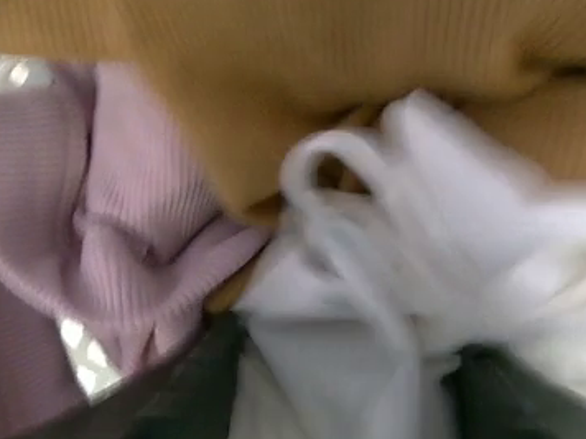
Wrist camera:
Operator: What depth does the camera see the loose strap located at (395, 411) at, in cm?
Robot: Around 11.5 centimetres
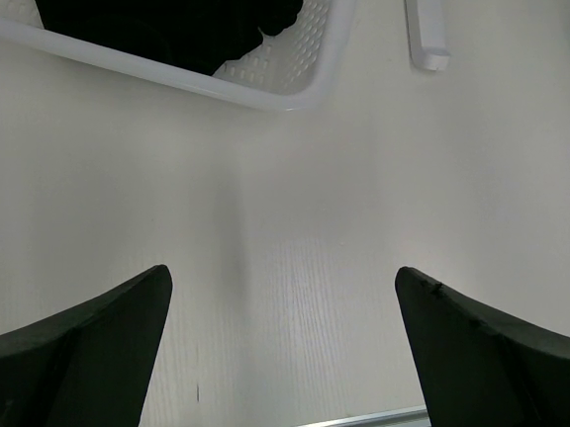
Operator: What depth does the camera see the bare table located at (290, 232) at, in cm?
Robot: Around 36.3 centimetres
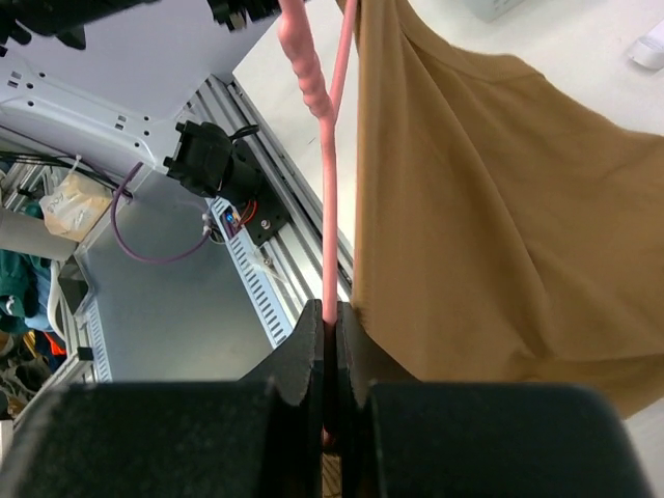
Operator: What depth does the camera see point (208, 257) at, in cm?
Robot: Around 65.5 centimetres
